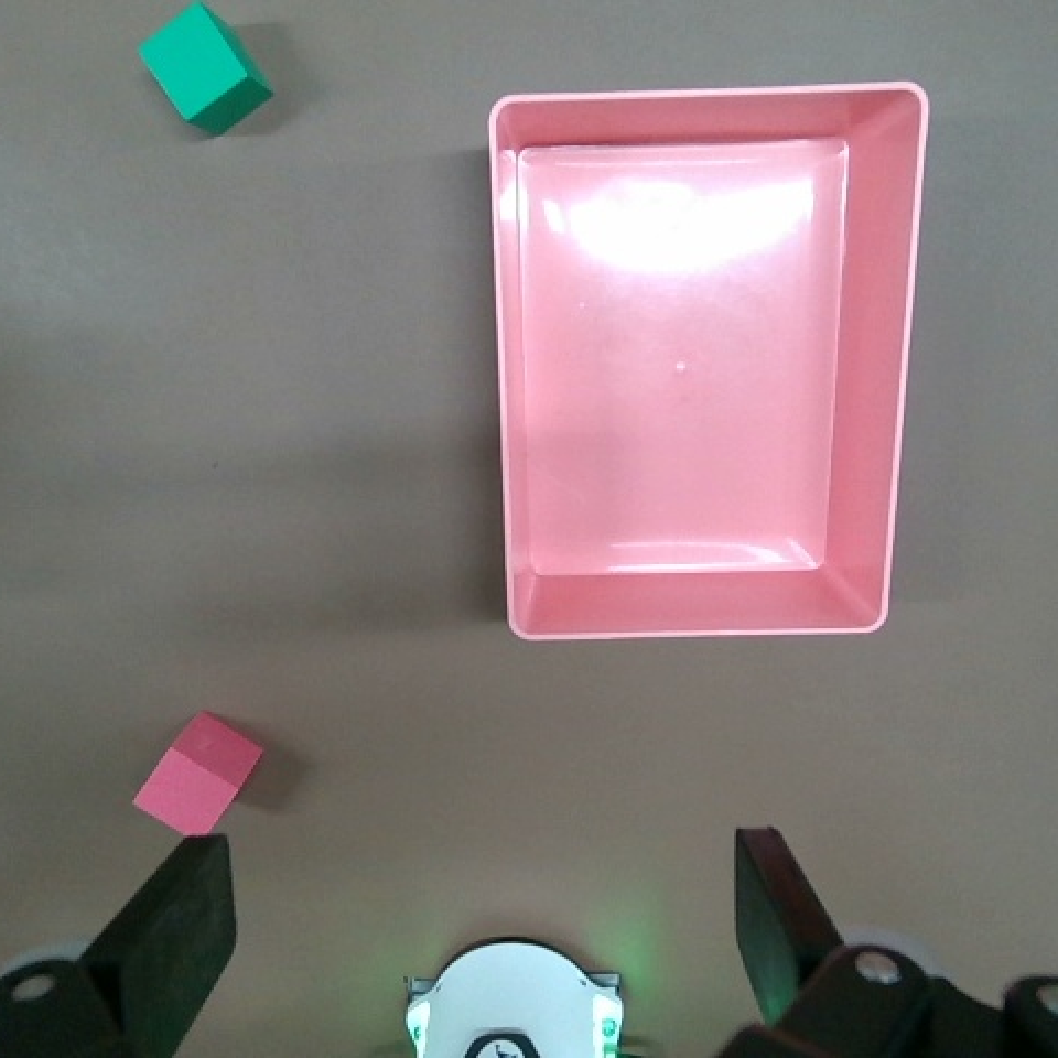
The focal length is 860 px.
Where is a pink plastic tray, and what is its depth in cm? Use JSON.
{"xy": [708, 247], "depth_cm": 57.6}
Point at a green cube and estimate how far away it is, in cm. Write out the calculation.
Position in the image: (195, 56)
Opposite edges: (167, 96), (241, 44)
Apparent size = √((241 − 167)² + (96 − 44)²) = 90 px
Physical size ≈ 5.5 cm
Depth = focal length × physical size / apparent size = 860 × 5.5 / 90 = 52.6 cm
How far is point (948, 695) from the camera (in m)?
0.665
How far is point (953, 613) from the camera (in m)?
0.646
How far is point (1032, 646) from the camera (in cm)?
65.2
